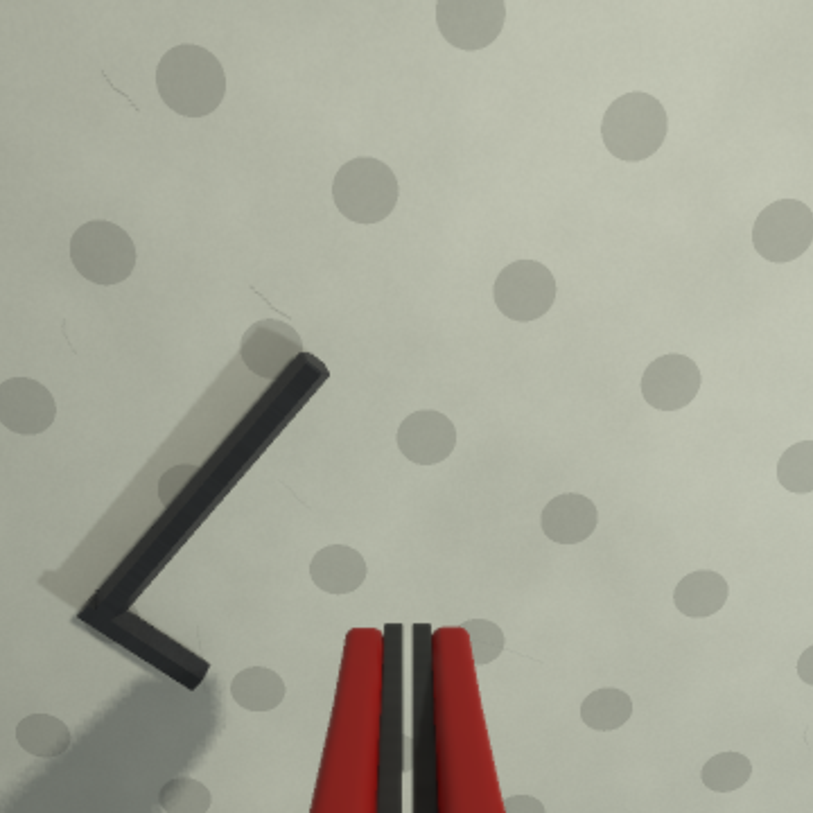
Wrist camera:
Tell me how to nudge the arm so it's aiming right at the surface at (x=694, y=265). -> right by 5.5 cm; up by 3.5 cm
Estimate the distance between the fingertips and the hex key. -> 8.2 cm
the 3d offset from hand to the surface at (x=484, y=41) in hand frame -> right by 1.4 cm; up by 7.5 cm; forward by 7.5 cm
L/R offset to the surface at (x=147, y=369) from the tips? -> left by 5.1 cm
